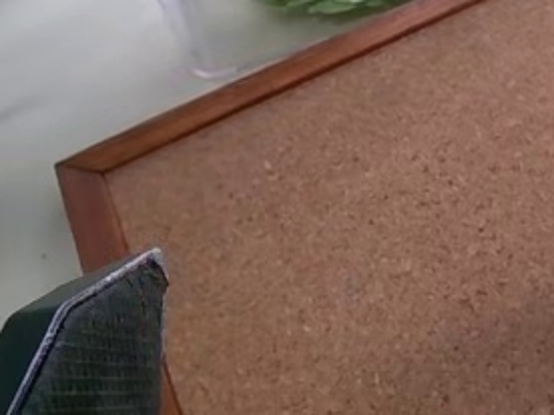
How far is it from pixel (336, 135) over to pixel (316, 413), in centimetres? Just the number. 11.9
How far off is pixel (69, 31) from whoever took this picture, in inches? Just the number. 15.6
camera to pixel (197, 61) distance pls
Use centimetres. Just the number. 35.7
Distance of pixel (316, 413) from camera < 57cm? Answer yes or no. yes
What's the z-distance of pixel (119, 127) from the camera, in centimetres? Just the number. 34.0
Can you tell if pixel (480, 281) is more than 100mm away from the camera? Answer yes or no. yes
